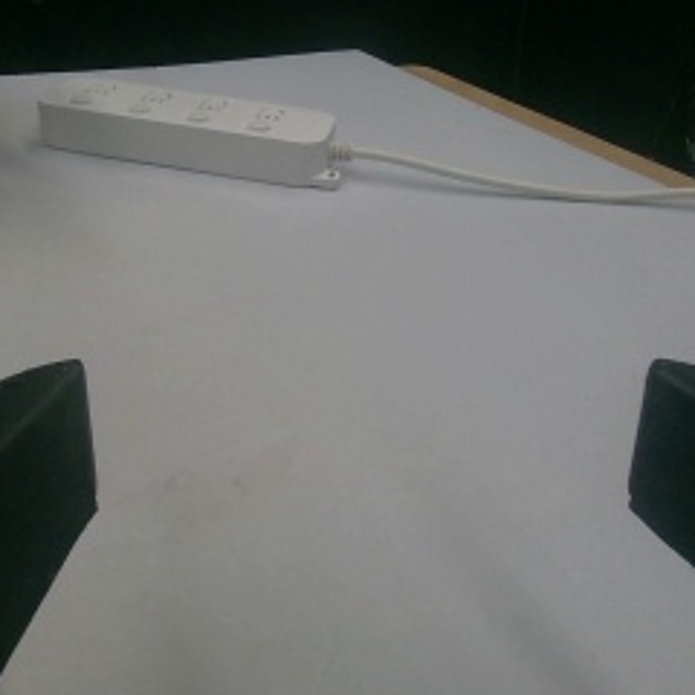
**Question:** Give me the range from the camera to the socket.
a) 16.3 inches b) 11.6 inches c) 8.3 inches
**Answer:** a

